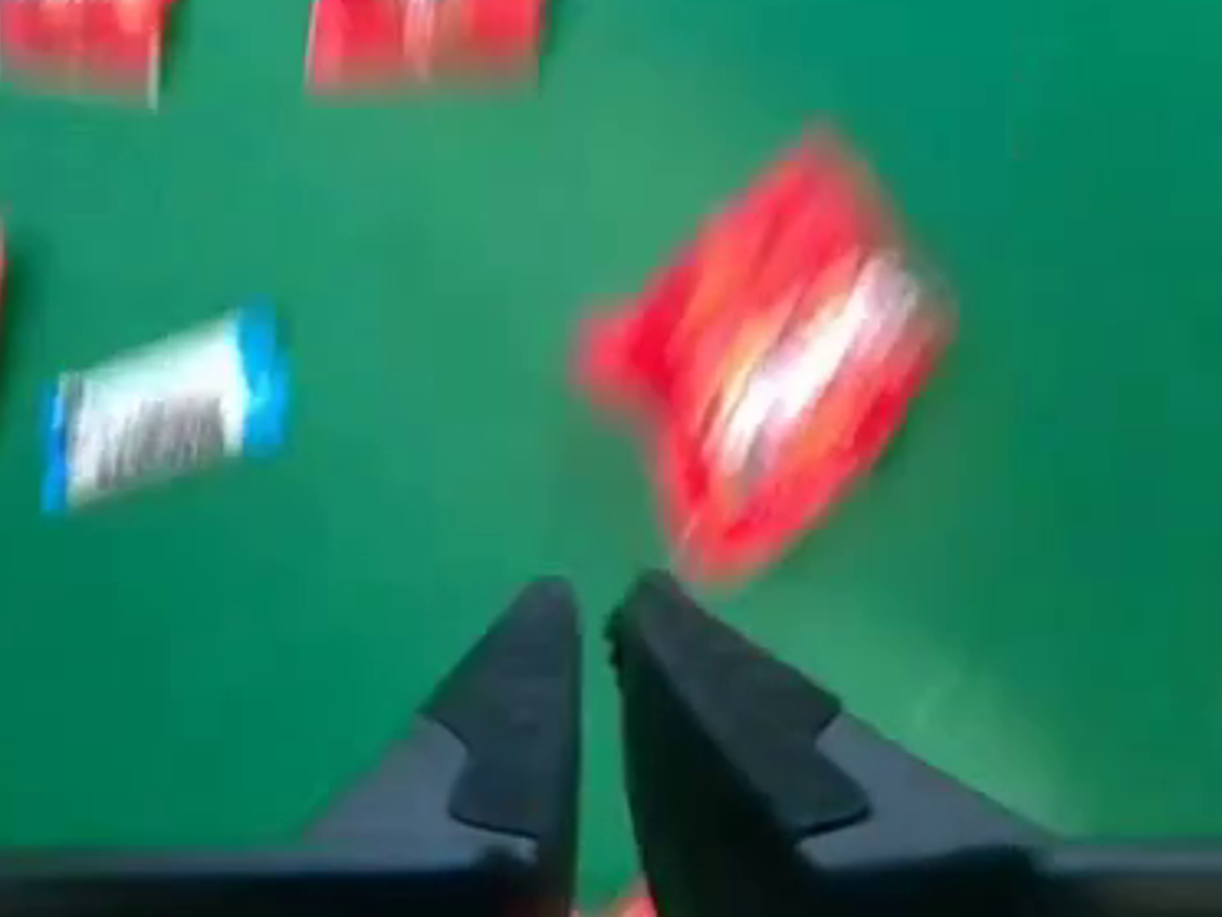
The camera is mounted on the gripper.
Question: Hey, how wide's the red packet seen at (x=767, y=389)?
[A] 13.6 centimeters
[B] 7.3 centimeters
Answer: B

